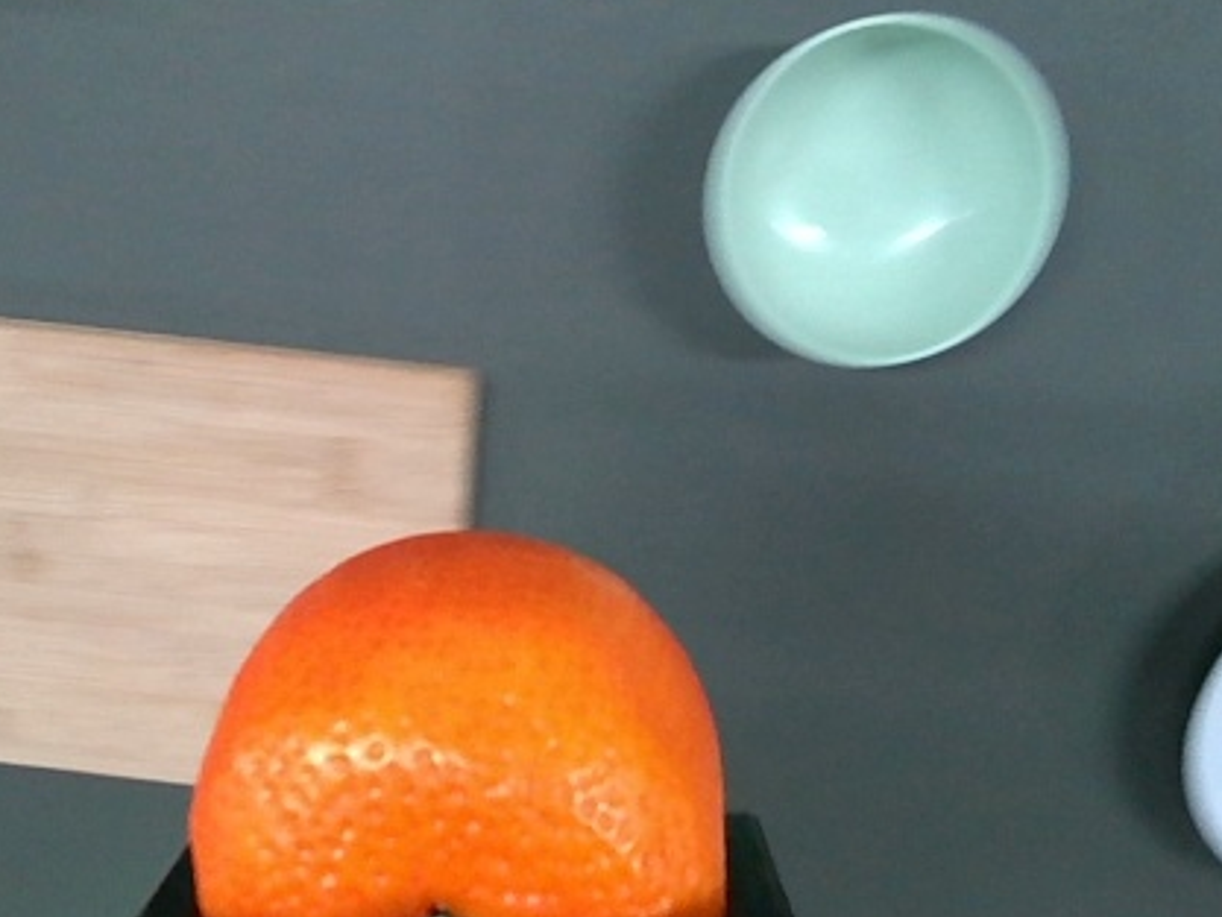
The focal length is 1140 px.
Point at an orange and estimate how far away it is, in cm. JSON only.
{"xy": [458, 824], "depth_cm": 11.9}
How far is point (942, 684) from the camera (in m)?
0.575
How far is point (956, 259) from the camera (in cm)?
47.3
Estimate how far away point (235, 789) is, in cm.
12.5
